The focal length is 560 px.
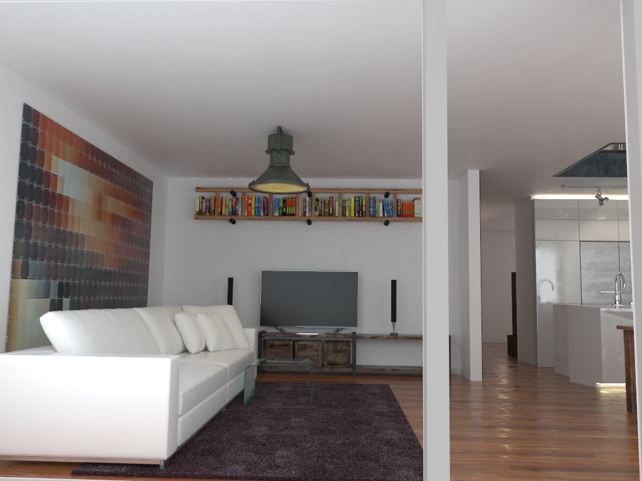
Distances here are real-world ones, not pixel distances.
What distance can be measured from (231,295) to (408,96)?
3.71 meters

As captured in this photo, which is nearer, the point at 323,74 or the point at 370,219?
the point at 323,74

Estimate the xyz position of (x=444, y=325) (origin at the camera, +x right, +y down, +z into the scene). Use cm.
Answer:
(49, 34, 221)

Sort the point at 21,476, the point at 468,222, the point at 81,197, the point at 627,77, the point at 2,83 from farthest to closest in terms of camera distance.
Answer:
1. the point at 468,222
2. the point at 81,197
3. the point at 2,83
4. the point at 21,476
5. the point at 627,77

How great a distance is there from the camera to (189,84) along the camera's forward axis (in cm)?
416

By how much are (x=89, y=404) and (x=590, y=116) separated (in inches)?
173

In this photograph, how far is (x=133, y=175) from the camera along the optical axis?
20.3 ft

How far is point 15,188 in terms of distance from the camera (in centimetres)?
400

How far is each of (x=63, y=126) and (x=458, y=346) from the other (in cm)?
514

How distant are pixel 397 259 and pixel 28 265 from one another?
4.41 meters

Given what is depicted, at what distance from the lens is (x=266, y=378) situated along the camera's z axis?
6.40m

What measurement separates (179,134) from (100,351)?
2.65 m

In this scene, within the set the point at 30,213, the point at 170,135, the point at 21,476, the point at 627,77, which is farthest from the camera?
the point at 170,135

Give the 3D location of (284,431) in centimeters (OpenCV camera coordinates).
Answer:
(-25, 131, 380)

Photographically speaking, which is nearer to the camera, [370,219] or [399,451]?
[399,451]

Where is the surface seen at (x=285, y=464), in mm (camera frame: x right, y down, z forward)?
(-195, 1231, 3054)

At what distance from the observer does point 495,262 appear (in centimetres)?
1268

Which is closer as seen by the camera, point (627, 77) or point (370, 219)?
point (627, 77)

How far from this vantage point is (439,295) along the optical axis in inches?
87.3

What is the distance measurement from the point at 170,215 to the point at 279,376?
2595mm

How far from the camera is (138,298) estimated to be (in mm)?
6395

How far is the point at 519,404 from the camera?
5055 mm

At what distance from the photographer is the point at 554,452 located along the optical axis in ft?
11.3
